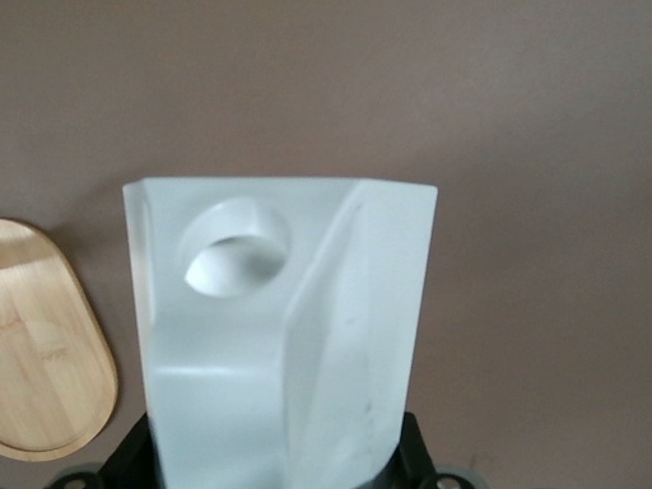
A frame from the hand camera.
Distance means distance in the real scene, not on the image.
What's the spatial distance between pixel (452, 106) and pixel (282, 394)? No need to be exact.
17 inches
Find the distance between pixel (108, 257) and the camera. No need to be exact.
17 inches
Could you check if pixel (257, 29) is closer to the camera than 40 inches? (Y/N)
Y
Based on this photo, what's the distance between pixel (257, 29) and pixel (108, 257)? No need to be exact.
9 inches
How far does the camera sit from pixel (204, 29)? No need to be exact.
17 inches
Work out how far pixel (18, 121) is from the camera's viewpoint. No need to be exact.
16 inches
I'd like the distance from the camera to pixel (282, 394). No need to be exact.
4 inches
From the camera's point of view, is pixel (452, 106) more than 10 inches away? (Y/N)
Y
